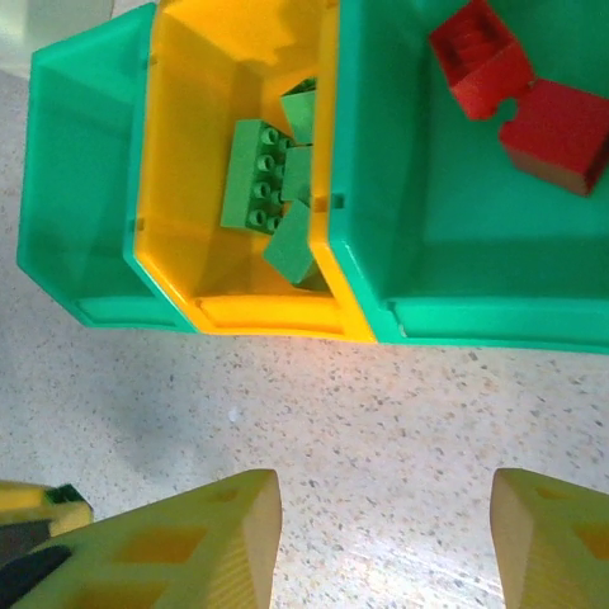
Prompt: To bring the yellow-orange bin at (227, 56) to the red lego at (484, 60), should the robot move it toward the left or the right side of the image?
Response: right

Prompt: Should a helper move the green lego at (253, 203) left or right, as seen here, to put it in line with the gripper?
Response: right

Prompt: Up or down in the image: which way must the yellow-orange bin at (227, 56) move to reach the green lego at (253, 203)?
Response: down

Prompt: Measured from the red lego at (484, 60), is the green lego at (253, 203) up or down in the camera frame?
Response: down

